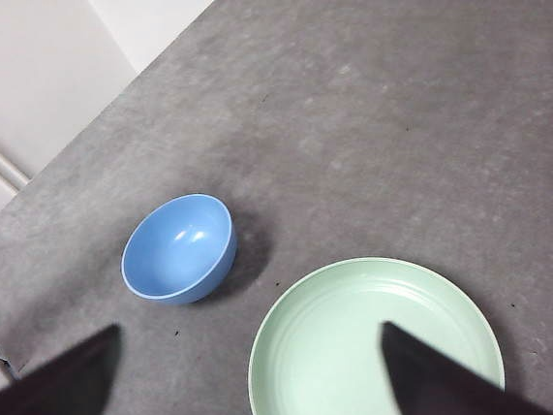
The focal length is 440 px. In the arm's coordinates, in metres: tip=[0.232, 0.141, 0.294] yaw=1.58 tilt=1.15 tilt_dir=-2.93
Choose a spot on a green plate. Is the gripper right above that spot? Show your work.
Green plate: at (370, 363)
Going straight down, the gripper lands: below the image
Gap right in the image ≈ -0.004 m
Gap up in the image ≈ 0.107 m
Image right, in the arm's axes = (cos(yaw), sin(yaw)) = (cos(1.58), sin(1.58)) = (-0.009, 1.000)
Image up, in the arm's axes = (-sin(yaw), cos(yaw)) = (-1.000, -0.009)
Move = gap right × image right + gap up × image up = -0.004 × (-0.009, 1.000) + 0.107 × (-1.000, -0.009) = (-0.107, -0.005) m
Target = tip + move = (0.232, 0.141) + (-0.107, -0.005) = (0.125, 0.136) m
Length of the move = √((-0.107)² + (-0.005)²) = 0.107 m
Lined up (within 0.02 m)? 0.107 ≥ 0.02, so no
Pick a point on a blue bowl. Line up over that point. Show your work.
Blue bowl: at (178, 247)
Going straight down, the gripper lands: below the image
Gap right in the image ≈ -0.200 m
Gap up in the image ≈ 0.278 m
Image right, in the arm's axes = (cos(yaw), sin(yaw)) = (cos(1.58), sin(1.58)) = (-0.009, 1.000)
Image up, in the arm's axes = (-sin(yaw), cos(yaw)) = (-1.000, -0.009)
Move = gap right × image right + gap up × image up = -0.200 × (-0.009, 1.000) + 0.278 × (-1.000, -0.009) = (-0.276, -0.203) m
Target = tip + move = (0.232, 0.141) + (-0.276, -0.203) = (-0.044, -0.062) m
Length of the move = √((-0.276)² + (-0.203)²) = 0.343 m
Lined up to begin with (within 0.02 m)? 0.343 ≥ 0.02, so no
